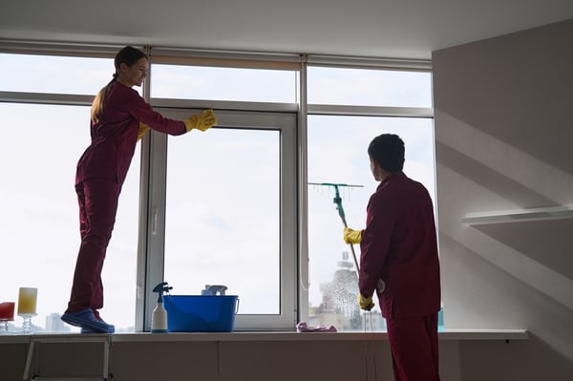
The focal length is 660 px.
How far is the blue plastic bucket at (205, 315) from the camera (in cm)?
327.9
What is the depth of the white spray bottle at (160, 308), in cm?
326.0
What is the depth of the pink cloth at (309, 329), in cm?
336.1
